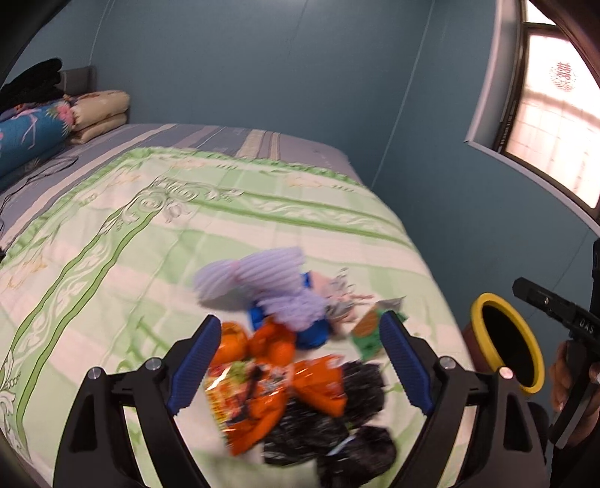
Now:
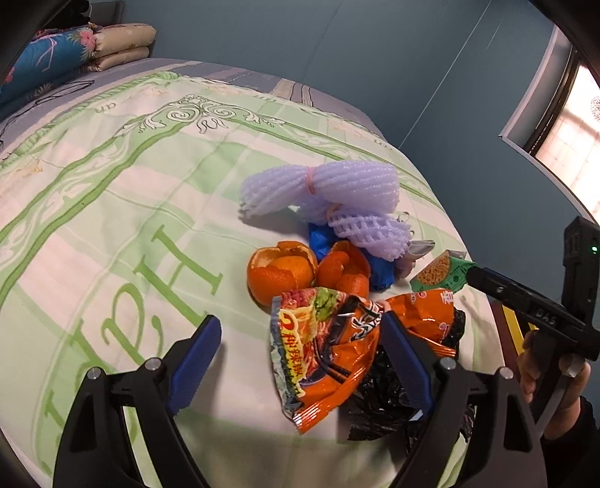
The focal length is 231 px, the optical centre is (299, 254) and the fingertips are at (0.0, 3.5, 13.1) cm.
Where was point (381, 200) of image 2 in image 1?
[287, 284]
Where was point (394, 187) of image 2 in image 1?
[295, 271]
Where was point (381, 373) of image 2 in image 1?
[298, 417]
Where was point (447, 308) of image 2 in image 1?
[331, 373]
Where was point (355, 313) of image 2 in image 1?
[264, 376]
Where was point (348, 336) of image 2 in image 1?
[258, 393]
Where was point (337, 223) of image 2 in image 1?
[262, 303]
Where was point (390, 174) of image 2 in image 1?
[291, 261]
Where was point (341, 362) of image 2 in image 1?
[254, 410]
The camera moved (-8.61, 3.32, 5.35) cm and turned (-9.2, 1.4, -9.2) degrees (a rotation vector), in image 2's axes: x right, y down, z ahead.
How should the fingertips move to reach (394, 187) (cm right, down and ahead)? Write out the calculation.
In image 1: (295, 271)
Lens distortion: too large to triangulate
Depth by eye: about 17.4 cm
Right of the camera: about 7.8 cm
Down from the camera: about -5.6 cm
From the fingertips = (right, down, depth) - fingertips = (7.8, -5.6, 17.4) - (0.0, 3.5, 13.1) = (7.8, -9.1, 4.3) cm
Between the fingers? no
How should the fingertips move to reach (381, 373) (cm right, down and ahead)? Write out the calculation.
In image 1: (298, 417)
Lens distortion: too large to triangulate
Depth by eye: about 12.9 cm
Right of the camera: about 5.3 cm
Down from the camera: about 7.7 cm
From the fingertips = (right, down, depth) - fingertips = (5.3, 7.7, 12.9) - (0.0, 3.5, 13.1) = (5.3, 4.2, -0.2) cm
Between the fingers? no
